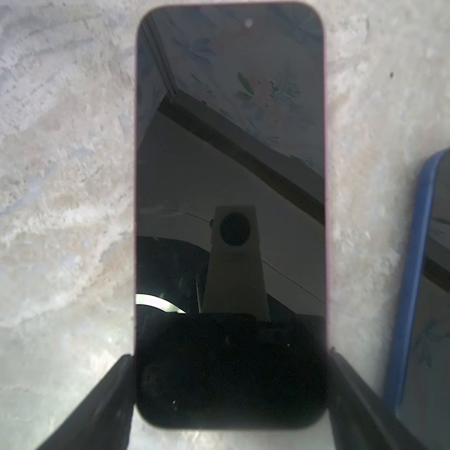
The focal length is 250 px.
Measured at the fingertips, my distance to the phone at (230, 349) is 9 mm.
